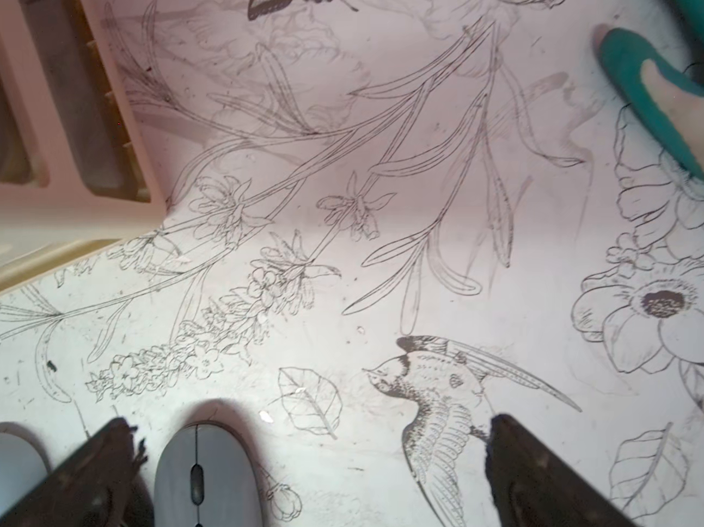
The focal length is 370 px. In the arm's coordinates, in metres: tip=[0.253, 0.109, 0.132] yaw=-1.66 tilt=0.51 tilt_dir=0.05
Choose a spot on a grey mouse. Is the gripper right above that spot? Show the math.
Grey mouse: pixel (207, 496)
Spot straight below the gripper: (328, 329)
Offset right in the picture ≈ -0.066 m
Offset up in the picture ≈ -0.082 m
Picture right, in the arm's axes = (cos(yaw), sin(yaw)) = (cos(-1.66), sin(-1.66)) = (-0.089, -0.996)
Picture up, in the arm's axes = (-sin(yaw), cos(yaw)) = (0.996, -0.089)
Move = offset right · picture right + offset up · picture up = -0.066 · (-0.089, -0.996) + (-0.082) · (0.996, -0.089) = (-0.076, 0.073) m
Goal = tip + move = (0.253, 0.109) + (-0.076, 0.073) = (0.177, 0.182) m
Length of the move = √((-0.076)² + 0.073²) = 0.105 m
Lined up (within 0.02 m)? 0.105 ≥ 0.02, so no
